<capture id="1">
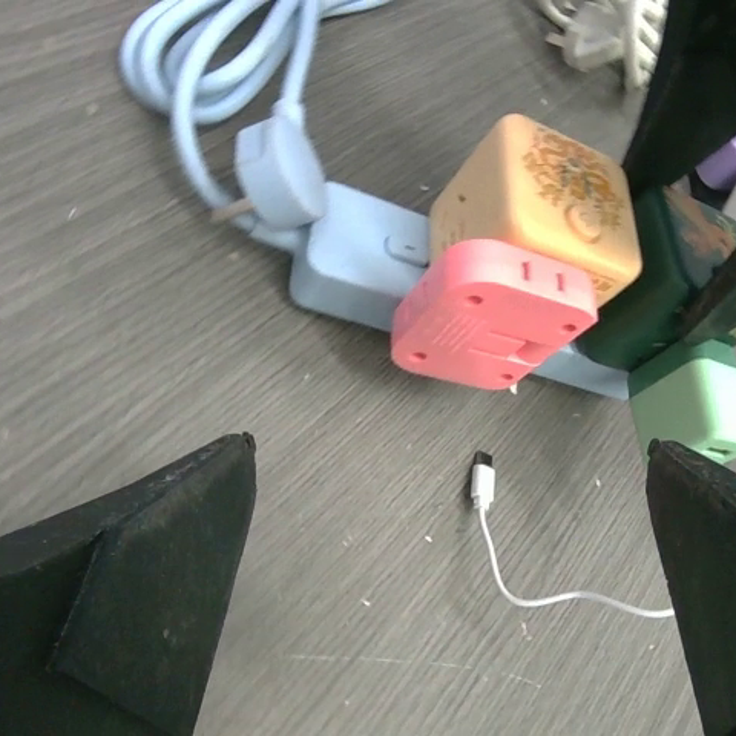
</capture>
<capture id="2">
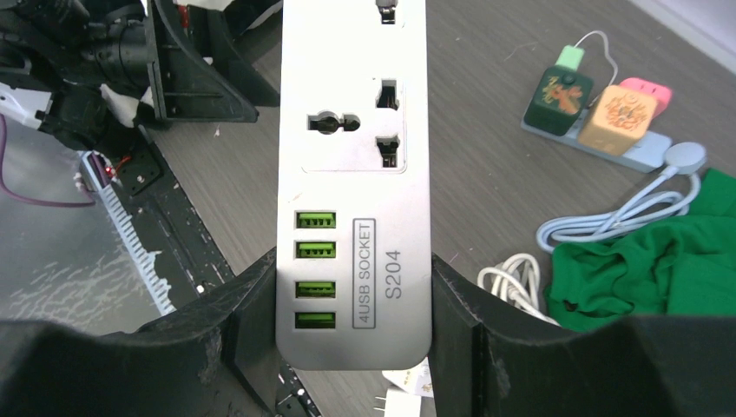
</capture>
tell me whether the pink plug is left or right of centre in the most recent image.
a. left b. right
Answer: b. right
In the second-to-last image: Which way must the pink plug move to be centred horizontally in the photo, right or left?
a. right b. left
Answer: b. left
